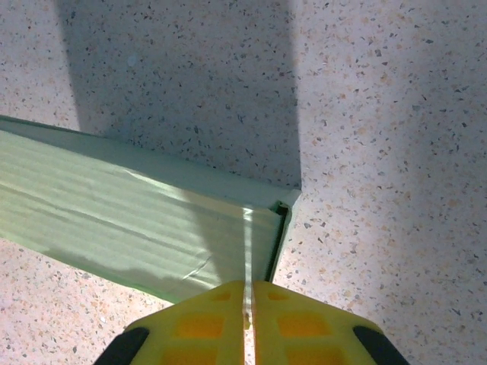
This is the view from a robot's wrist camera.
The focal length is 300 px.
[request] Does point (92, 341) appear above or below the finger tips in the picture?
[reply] below
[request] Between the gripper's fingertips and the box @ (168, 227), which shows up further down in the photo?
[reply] the gripper's fingertips
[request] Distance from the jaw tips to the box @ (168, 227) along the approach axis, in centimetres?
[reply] ~1.0 cm
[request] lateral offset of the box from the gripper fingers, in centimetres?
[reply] left by 2.5 cm
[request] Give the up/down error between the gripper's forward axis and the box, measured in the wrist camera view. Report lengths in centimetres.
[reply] up by 1.9 cm
